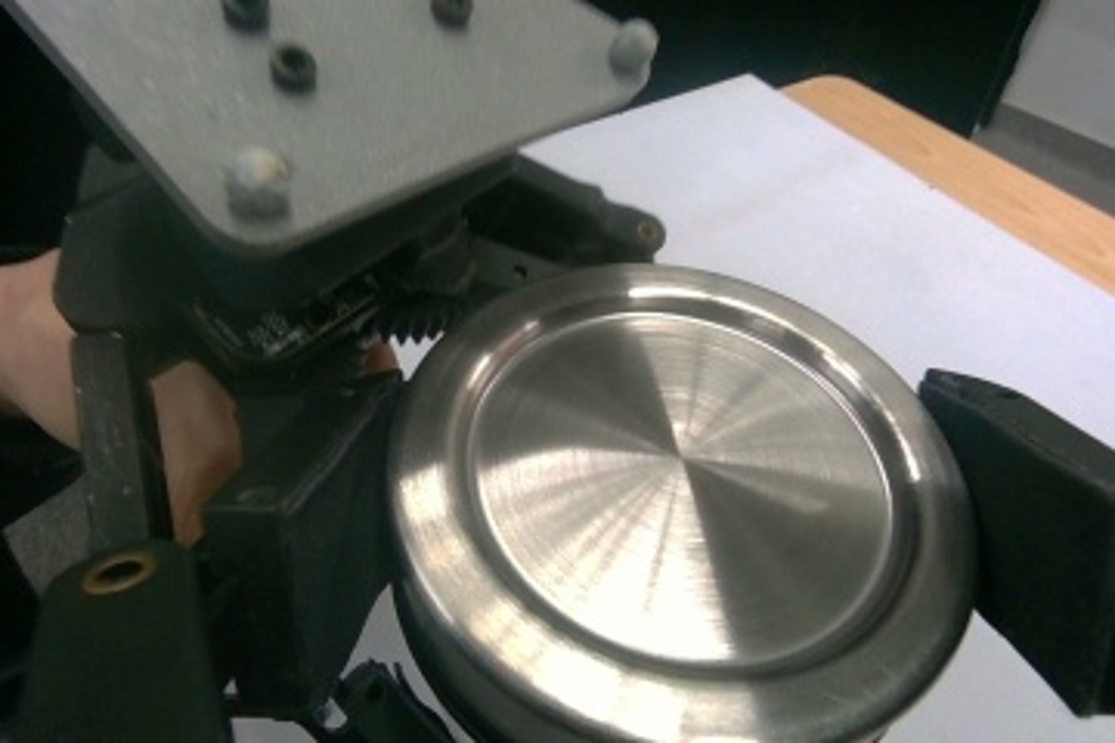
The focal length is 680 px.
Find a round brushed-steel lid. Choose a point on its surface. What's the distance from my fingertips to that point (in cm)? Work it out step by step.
Where the fingertips would meet: pixel (653, 410), depth: about 11.2 cm
Round brushed-steel lid: pixel (673, 499), depth: about 7.8 cm
Ahead = object depth - fingertip depth = 7.8 - 11.2 = -3.4 cm
Right of the fingertips: about 0.0 cm
Down from the fingertips: about 0.8 cm
Distance = sqrt(ahead^2 + right^2 + down^2) = sqrt((-3.4)^2 + 0.0^2 + 0.8^2) = 3.5 cm
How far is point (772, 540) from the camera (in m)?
0.08
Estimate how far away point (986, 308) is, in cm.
36.1
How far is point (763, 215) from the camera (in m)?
0.42
